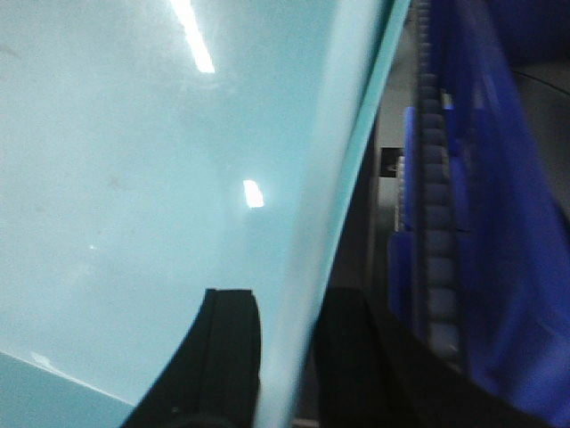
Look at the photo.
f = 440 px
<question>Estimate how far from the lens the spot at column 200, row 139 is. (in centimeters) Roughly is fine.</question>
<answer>20 cm</answer>
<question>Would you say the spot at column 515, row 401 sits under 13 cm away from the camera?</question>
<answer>no</answer>
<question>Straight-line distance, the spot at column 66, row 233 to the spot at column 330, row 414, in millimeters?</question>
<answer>188 mm</answer>
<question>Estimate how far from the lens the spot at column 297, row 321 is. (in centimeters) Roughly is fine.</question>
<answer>10 cm</answer>
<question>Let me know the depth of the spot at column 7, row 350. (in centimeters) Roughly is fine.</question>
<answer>23 cm</answer>
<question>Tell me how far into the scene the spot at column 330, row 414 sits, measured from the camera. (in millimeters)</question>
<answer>75 mm</answer>
